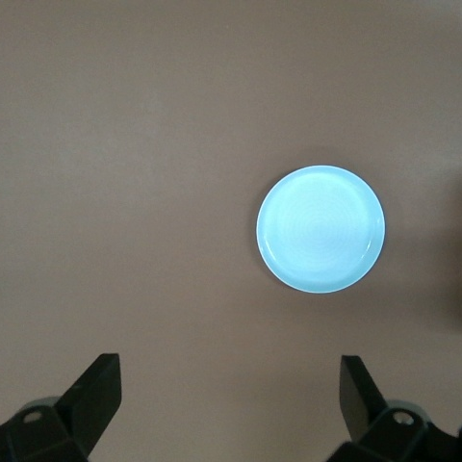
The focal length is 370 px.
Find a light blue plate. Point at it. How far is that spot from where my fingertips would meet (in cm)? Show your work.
Where the fingertips would meet: at (229, 376), depth ≈ 16.4 cm
Light blue plate: at (321, 220), depth ≈ 55.2 cm
Forward = object depth - fingertip depth = 55.2 - 16.4 = 38.8 cm
Right of the fingertips ≈ 11.2 cm
Down from the fingertips ≈ -8.3 cm
Total distance = √(forward² + right² + down²) = √(38.8² + 11.2² + (-8.3)²) = 41.2 cm
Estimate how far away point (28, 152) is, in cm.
54.2
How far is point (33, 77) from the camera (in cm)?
53.1
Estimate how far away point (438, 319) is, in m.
0.574
